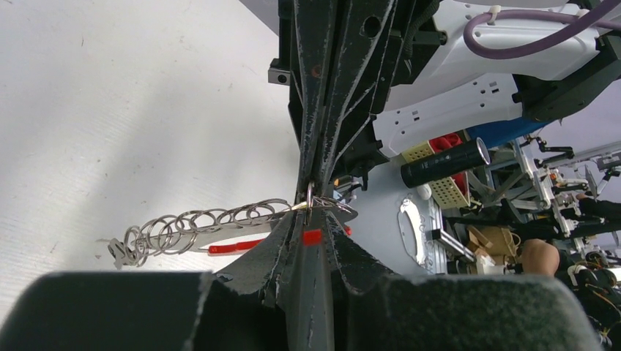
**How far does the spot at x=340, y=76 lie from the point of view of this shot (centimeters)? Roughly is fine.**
15

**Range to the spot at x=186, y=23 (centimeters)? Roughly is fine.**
48

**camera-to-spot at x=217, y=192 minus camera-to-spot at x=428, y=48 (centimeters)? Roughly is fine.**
15

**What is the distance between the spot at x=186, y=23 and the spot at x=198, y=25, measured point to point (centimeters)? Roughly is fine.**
2

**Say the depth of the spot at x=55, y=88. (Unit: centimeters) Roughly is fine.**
33

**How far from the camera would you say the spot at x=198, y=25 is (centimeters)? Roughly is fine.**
50

